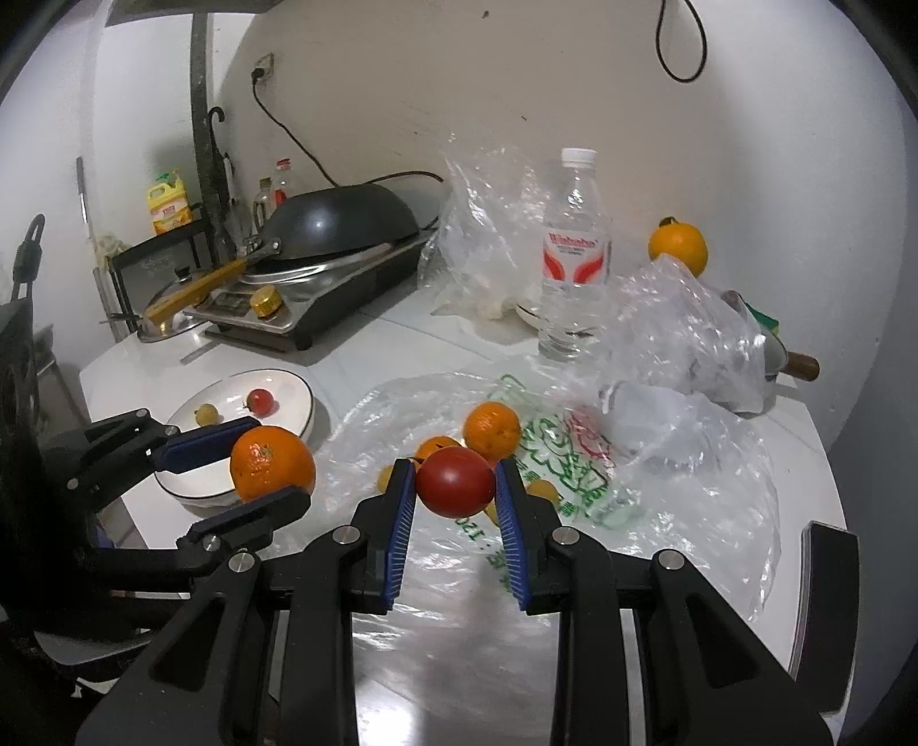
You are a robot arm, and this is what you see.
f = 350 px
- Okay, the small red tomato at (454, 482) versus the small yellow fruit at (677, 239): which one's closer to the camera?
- the small red tomato
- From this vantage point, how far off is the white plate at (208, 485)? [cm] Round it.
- 24cm
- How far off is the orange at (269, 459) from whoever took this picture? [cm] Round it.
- 13cm
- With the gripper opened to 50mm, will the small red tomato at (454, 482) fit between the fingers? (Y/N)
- Y
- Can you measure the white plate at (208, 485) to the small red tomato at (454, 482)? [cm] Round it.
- 26cm
